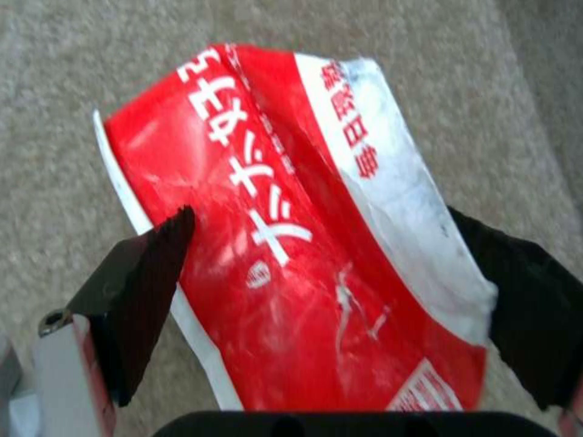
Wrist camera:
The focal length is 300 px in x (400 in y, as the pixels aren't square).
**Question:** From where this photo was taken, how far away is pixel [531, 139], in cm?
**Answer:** 19.9 centimeters

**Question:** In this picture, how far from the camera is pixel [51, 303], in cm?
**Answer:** 10.9 centimeters

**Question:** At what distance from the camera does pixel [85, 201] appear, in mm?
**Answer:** 120 millimeters

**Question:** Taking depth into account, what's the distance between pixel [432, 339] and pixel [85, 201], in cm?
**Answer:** 14.3 centimeters

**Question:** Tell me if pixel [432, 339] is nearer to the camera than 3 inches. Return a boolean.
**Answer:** false

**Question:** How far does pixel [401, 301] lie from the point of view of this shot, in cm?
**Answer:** 11.2 centimeters

